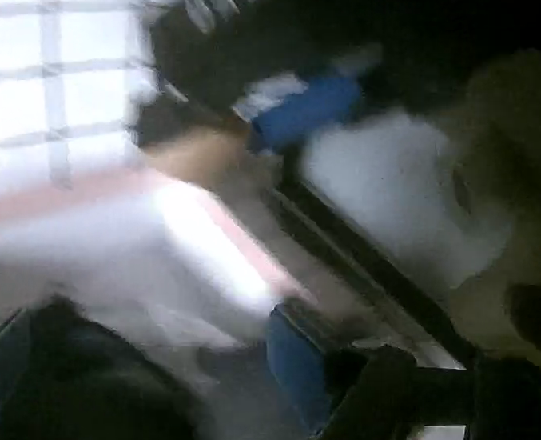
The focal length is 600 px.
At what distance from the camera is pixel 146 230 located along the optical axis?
13.46 inches

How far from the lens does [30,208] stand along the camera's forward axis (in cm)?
27.8

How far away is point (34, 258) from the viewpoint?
296mm

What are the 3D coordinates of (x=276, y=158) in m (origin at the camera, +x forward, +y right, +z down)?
(0.413, 0.004, -0.043)

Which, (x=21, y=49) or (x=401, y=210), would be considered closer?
(x=21, y=49)

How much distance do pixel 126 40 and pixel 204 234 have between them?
4.60 inches

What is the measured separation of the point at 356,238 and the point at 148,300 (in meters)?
0.133

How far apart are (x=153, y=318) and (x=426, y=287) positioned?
15.6 centimetres

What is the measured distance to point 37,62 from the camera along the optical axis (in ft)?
0.987

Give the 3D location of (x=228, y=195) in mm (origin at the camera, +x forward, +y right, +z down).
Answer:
(421, -29, -17)

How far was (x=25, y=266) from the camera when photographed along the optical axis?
11.58 inches

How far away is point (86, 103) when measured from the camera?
0.328 m

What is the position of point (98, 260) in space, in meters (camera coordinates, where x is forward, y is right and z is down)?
(0.329, -0.097, 0.024)

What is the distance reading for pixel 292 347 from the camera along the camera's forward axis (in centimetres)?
12.1

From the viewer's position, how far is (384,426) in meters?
0.080

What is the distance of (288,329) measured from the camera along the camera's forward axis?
12.3cm

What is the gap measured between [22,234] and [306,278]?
182 mm

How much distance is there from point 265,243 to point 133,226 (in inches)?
4.00

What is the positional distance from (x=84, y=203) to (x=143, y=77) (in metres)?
0.087
